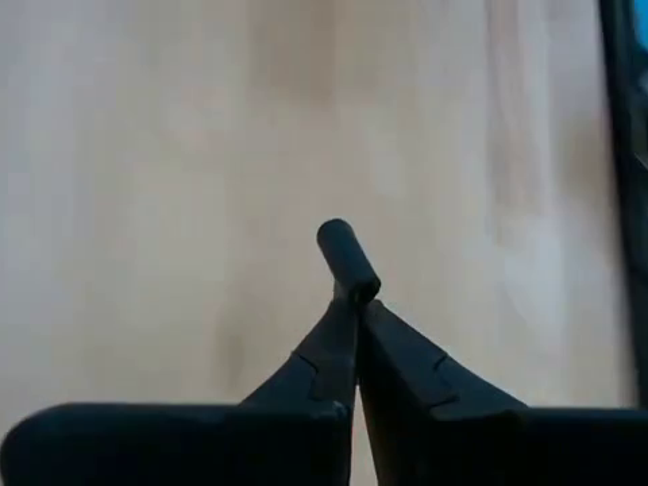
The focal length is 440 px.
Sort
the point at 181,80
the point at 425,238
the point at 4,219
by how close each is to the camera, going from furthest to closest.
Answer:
1. the point at 425,238
2. the point at 181,80
3. the point at 4,219

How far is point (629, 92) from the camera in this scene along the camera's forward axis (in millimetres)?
286

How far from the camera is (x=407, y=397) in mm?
65

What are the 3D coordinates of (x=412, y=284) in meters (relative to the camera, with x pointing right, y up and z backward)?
(0.045, -0.021, -0.224)

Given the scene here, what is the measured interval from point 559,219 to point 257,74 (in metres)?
0.191

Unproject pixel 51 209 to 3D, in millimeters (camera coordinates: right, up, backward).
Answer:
(-114, 14, -180)

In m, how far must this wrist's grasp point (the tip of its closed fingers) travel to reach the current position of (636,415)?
0.076

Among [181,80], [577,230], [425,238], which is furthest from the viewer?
[577,230]

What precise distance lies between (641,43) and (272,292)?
306 millimetres

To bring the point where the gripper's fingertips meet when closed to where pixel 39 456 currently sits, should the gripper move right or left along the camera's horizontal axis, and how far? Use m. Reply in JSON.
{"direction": "left", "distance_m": 0.031}

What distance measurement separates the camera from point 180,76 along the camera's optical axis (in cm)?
20.6

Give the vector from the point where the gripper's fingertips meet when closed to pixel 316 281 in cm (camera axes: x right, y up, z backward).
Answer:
(-1.1, 0.2, -10.0)

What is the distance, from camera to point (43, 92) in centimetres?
18.6

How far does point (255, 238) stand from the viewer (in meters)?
0.204

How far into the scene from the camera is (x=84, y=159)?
7.35 inches

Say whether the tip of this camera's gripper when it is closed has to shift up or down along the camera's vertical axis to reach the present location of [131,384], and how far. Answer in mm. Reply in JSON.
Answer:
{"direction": "down", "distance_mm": 38}

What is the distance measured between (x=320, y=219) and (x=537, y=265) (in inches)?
5.15

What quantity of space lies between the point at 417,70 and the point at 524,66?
0.076m

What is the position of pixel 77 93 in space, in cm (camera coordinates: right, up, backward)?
(-10.9, 6.6, -19.0)

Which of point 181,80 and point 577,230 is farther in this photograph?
point 577,230

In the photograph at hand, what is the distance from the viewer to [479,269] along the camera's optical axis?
9.37 inches

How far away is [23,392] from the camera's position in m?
0.166

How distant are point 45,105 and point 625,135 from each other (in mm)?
326

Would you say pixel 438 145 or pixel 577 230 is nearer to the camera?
pixel 438 145

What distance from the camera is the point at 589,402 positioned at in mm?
246

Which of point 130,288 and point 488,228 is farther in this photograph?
point 488,228

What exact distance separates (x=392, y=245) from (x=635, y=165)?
172 mm
